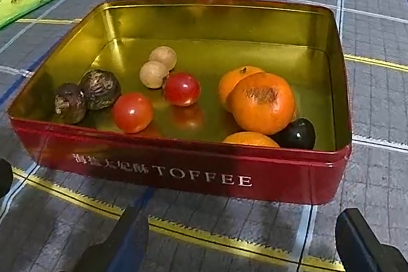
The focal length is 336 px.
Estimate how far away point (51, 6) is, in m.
0.437
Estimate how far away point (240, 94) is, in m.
0.215
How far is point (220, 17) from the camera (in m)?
0.315
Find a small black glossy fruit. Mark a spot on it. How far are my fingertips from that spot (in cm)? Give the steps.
Where the fingertips would meet: pixel (244, 218), depth: about 12.9 cm
Small black glossy fruit: pixel (296, 133), depth: about 21.9 cm
Forward = object depth - fingertip depth = 21.9 - 12.9 = 9.0 cm
Right of the fingertips: about 3.5 cm
Down from the fingertips: about -3.1 cm
Straight-line distance = sqrt(forward^2 + right^2 + down^2) = sqrt(9.0^2 + 3.5^2 + (-3.1)^2) = 10.1 cm
